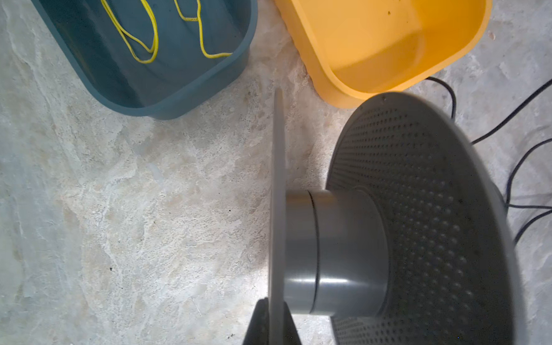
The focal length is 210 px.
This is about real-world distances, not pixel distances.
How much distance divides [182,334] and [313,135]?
27.7 centimetres

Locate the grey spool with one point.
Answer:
(334, 249)

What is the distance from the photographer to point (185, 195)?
0.244 metres

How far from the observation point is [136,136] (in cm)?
24.2

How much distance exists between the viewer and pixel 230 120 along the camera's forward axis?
250 mm

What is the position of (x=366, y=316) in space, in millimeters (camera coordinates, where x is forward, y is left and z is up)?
(112, -49, -74)

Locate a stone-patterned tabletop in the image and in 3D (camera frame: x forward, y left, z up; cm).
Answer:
[123, 216], at (23.8, 18.1, -4.9)

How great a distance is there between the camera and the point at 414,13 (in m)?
0.263

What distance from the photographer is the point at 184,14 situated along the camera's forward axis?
0.795 ft

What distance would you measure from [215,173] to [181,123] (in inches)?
2.63

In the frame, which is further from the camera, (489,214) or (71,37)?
(71,37)

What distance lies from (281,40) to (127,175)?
232 mm

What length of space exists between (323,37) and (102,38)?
24.5cm

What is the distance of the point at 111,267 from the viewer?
0.773 feet

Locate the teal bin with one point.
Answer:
[185, 105]

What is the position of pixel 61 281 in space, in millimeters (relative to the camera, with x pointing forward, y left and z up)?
(231, 257, -122)

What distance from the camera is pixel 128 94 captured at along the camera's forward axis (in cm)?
22.7

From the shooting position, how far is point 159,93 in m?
0.239

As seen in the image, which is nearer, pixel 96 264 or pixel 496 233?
pixel 496 233
